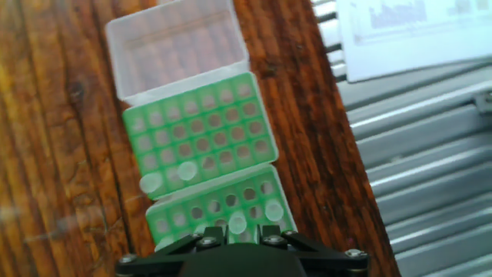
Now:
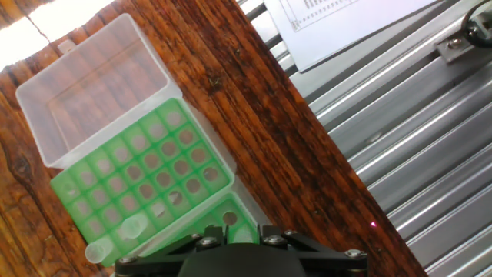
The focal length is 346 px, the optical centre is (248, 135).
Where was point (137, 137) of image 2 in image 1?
[208, 97]
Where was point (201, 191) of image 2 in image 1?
[248, 158]
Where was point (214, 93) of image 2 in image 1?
[266, 78]
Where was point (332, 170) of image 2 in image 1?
[350, 176]
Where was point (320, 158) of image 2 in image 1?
[343, 162]
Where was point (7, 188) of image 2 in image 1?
[58, 107]
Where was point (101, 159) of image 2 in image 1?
[172, 106]
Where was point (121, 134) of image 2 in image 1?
[195, 90]
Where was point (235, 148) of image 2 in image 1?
hidden
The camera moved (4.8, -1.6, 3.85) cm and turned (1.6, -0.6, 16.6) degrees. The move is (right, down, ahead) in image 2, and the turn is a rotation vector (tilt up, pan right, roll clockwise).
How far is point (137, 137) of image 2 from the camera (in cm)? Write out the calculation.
In image 1: (208, 97)
Lens distortion: small
Without the rotation = (208, 97) rotated by (-1.6, 0.6, -16.6) degrees = (204, 119)
Disparity in x = 204 − 137 = 67 px
Pixels from centre = 204 − 248 = -44 px
Depth = (focal length × move right − pixels from centre × move ahead) / disparity = (346 × 4.8 − (-44) × 3.85) / 67 = (1660.8 − (-169.4)) / 67 = 1830.2 / 67 = 27.3 cm
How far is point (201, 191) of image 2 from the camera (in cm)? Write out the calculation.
In image 1: (248, 158)
Lens distortion: small
Without the rotation = (248, 158) rotated by (-1.6, 0.6, -16.6) degrees = (260, 166)
Disparity in x = 260 − 201 = 59 px
Pixels from centre = 260 − 248 = 12 px
Depth = (focal length × move right − pixels from centre × move ahead) / disparity = (346 × 4.8 − 12 × 3.85) / 59 = (1660.8 − 46.2) / 59 = 1614.6 / 59 = 27.4 cm
